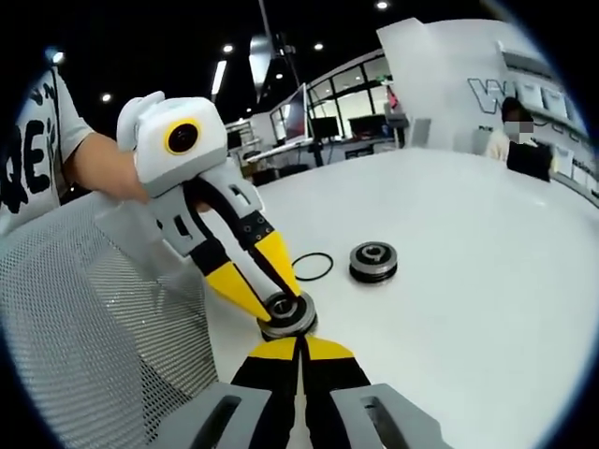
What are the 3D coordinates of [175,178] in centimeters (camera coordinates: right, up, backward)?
(-9.3, 4.4, -12.0)

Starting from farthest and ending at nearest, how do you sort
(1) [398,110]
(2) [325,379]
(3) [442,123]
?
(1) [398,110] → (3) [442,123] → (2) [325,379]

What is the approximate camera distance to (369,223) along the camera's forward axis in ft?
0.83

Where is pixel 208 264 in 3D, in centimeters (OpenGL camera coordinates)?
(-6.1, -1.7, -11.8)

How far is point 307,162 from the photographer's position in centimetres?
215.3

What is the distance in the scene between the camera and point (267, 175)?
282.1cm

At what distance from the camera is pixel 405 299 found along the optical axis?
132mm

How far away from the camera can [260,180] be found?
9.628ft

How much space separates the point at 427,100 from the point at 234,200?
2.49 m

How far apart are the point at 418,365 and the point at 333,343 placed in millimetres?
58

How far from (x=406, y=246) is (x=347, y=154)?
1.95 meters

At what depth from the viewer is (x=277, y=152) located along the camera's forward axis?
673mm

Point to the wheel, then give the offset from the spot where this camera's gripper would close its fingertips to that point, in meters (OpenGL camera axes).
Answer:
(288, 315), offset (-0.012, 0.011, 0.002)

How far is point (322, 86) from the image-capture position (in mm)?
3154

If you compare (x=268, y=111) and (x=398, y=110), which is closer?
(x=398, y=110)

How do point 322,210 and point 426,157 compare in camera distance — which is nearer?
point 322,210

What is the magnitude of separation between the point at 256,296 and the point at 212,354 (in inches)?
2.55

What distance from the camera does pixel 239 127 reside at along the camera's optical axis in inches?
156.22
